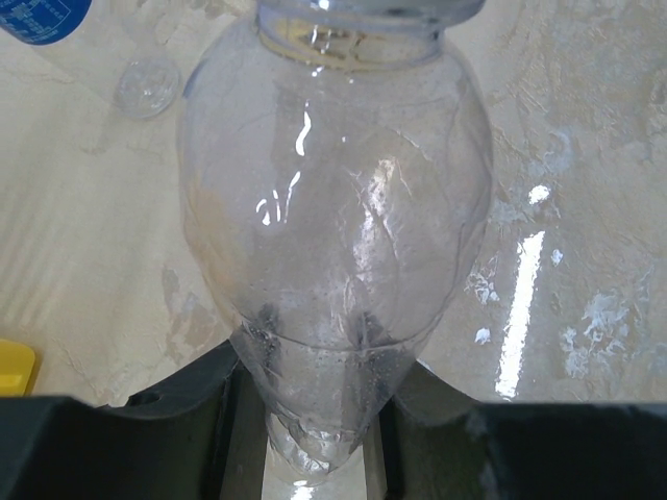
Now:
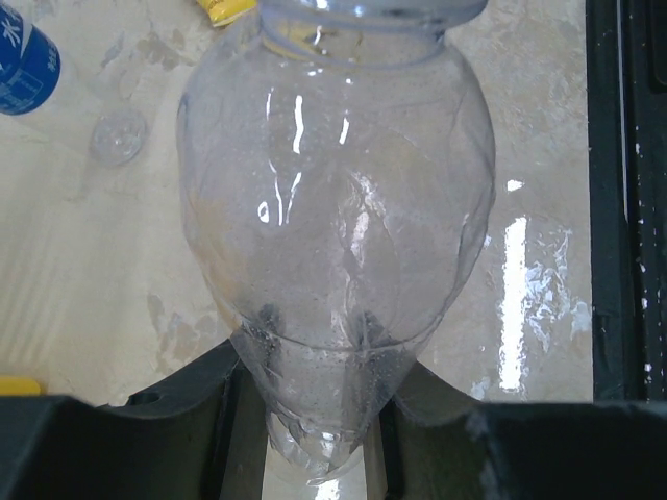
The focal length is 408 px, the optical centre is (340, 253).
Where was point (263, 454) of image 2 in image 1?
on the gripper
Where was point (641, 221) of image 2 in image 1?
out of view
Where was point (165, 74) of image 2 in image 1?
[207, 22]
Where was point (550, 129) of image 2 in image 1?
[647, 139]
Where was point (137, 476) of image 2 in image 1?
on the gripper
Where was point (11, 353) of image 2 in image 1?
[8, 312]
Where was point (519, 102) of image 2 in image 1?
[613, 103]
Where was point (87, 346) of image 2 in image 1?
[90, 316]
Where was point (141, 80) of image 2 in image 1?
[179, 26]
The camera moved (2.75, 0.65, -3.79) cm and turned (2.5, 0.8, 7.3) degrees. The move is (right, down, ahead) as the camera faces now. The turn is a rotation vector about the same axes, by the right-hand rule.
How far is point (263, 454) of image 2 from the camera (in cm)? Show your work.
In image 1: it moves with the camera, so can't triangulate
Depth ≈ 12.1 cm
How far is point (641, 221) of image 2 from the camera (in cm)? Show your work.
In image 1: out of view, so can't triangulate
Depth ≈ 28.1 cm
